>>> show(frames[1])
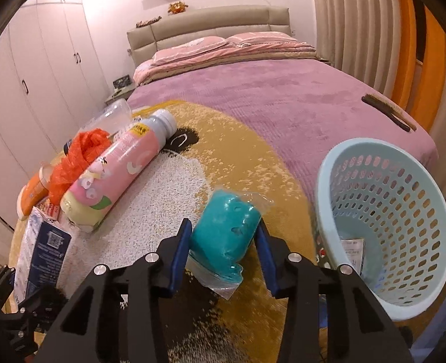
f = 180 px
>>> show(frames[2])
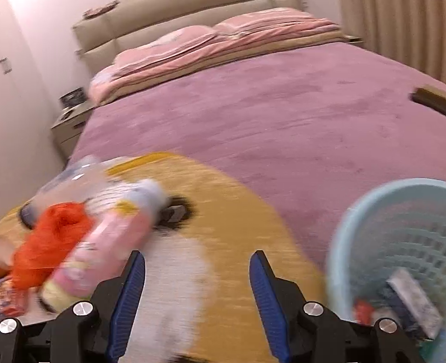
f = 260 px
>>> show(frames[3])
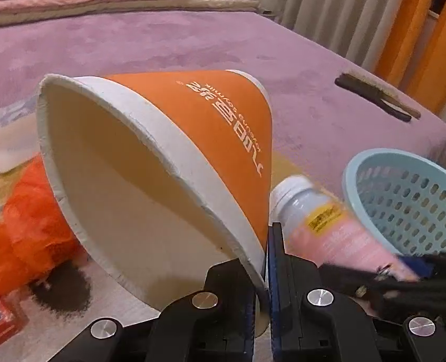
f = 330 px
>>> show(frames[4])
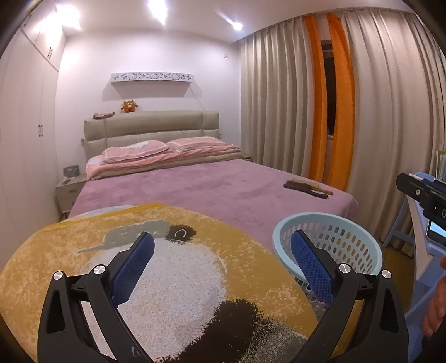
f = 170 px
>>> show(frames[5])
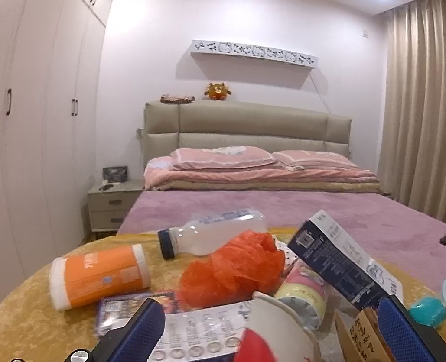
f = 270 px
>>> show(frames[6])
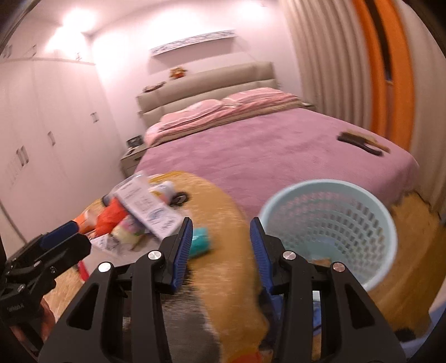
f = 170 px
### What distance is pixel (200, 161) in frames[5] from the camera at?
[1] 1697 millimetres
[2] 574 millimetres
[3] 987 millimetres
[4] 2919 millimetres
[1] 1697 millimetres

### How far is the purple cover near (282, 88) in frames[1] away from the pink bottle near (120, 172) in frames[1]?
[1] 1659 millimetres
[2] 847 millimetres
[2] 847 millimetres

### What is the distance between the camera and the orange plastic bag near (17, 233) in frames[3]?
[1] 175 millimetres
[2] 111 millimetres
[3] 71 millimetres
[1] 175 millimetres

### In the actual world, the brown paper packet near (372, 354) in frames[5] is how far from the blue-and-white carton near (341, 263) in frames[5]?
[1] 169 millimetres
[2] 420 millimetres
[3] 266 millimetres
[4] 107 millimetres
[4] 107 millimetres

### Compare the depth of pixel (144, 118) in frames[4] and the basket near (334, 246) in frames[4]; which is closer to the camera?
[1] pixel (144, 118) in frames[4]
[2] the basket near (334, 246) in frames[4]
[2] the basket near (334, 246) in frames[4]

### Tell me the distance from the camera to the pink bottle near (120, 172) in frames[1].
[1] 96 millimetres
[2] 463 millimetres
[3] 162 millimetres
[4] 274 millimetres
[3] 162 millimetres

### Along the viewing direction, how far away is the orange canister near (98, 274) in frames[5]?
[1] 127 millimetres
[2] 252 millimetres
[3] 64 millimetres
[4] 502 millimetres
[2] 252 millimetres

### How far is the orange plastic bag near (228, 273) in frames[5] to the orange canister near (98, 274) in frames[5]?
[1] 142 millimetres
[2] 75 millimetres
[1] 142 millimetres

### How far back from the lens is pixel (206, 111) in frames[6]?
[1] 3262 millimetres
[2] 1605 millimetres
[2] 1605 millimetres

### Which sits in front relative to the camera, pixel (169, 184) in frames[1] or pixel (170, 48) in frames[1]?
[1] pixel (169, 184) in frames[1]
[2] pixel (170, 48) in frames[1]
[1] pixel (169, 184) in frames[1]

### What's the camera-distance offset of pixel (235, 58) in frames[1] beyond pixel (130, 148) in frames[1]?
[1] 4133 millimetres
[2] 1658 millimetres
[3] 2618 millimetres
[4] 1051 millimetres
[4] 1051 millimetres

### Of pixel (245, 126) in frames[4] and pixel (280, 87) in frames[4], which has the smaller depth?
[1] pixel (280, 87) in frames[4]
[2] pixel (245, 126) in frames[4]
[1] pixel (280, 87) in frames[4]

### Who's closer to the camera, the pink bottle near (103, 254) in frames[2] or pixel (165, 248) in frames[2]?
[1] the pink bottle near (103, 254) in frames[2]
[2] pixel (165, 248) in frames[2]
[1] the pink bottle near (103, 254) in frames[2]

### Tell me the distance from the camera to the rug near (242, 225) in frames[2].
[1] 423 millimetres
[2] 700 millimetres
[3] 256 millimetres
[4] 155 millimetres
[3] 256 millimetres

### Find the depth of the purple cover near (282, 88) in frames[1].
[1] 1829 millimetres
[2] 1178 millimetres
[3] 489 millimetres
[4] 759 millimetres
[4] 759 millimetres

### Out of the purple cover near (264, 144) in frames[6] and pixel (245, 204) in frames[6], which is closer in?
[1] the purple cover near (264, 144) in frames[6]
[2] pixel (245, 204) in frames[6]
[2] pixel (245, 204) in frames[6]

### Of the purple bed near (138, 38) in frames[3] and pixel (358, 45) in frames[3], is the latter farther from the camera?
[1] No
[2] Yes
[2] Yes

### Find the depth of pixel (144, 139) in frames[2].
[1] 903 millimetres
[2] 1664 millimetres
[1] 903 millimetres

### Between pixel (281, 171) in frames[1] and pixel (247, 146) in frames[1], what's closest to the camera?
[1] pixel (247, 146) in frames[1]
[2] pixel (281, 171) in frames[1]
[2] pixel (281, 171) in frames[1]

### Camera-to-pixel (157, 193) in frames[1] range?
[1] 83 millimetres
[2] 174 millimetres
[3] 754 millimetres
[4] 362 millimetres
[2] 174 millimetres

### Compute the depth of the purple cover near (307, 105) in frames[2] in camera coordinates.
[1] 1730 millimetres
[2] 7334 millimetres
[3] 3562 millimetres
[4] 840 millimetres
[4] 840 millimetres

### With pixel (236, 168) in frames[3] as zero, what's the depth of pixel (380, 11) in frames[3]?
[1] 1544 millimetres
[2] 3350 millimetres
[1] 1544 millimetres

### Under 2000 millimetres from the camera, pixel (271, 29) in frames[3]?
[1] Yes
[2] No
[1] Yes

